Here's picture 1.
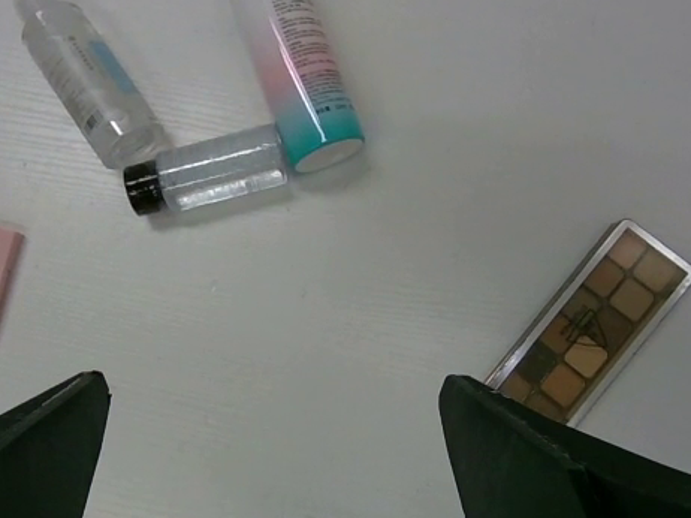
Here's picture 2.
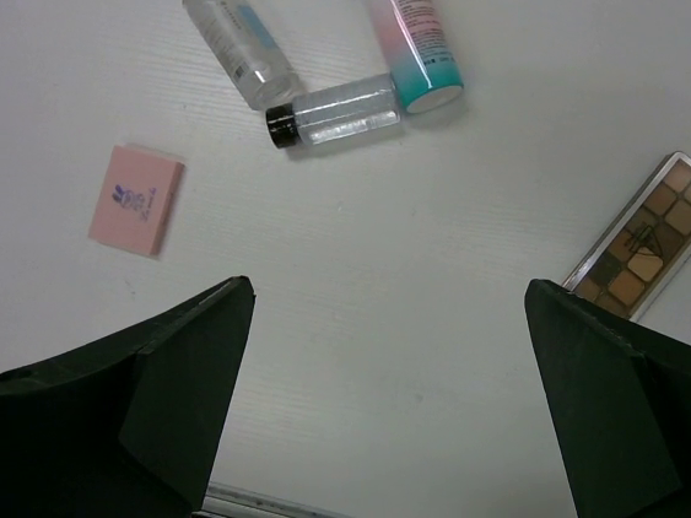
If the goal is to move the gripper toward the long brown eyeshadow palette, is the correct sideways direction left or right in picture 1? Right.
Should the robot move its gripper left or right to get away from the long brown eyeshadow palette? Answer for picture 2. Left.
